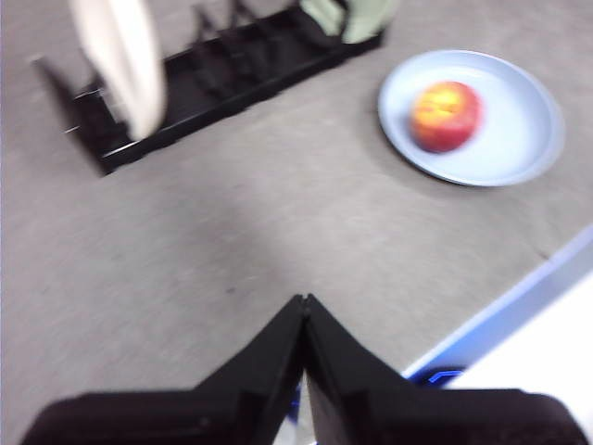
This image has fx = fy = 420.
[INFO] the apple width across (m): 0.075
